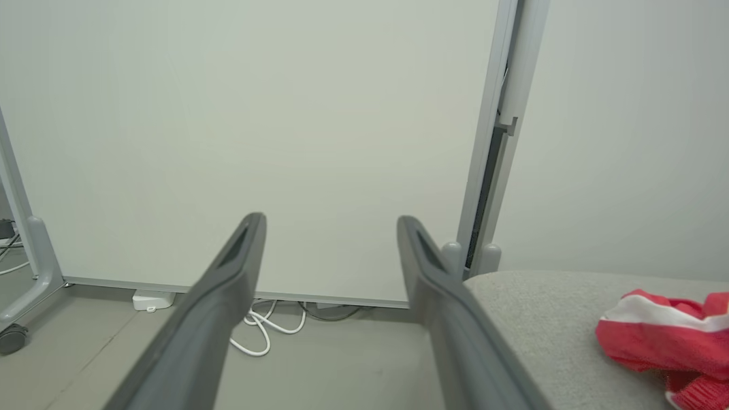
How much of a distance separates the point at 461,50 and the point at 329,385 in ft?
2.178

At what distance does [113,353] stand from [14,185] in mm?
440

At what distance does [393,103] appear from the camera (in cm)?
60.8

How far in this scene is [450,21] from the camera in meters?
0.557

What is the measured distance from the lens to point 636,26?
0.555 meters

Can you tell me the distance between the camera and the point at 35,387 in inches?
22.09

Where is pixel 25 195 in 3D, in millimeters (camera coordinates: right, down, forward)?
(-775, -23, 673)

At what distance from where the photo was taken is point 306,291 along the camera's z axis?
77.3cm

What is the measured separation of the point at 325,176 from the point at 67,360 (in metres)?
0.669

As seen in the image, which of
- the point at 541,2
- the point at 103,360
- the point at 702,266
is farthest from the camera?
the point at 702,266

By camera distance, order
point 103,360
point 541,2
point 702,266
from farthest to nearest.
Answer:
point 702,266 → point 103,360 → point 541,2

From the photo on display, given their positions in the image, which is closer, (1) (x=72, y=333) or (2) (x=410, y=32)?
(2) (x=410, y=32)

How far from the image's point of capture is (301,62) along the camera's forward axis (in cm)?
57.8

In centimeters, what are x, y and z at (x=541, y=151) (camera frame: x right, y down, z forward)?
(32.4, -9.9, 64.3)

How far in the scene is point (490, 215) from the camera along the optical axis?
69.6 centimetres

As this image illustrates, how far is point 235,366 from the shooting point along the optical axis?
26.23 inches

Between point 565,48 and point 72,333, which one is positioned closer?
point 565,48

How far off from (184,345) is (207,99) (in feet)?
2.104

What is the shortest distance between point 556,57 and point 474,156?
0.206 m

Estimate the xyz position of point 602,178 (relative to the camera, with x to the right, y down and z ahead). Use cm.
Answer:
(44.8, -4.9, 66.1)

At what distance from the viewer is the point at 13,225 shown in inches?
40.70

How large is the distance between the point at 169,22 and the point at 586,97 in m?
0.736

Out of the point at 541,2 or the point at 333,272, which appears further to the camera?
the point at 333,272
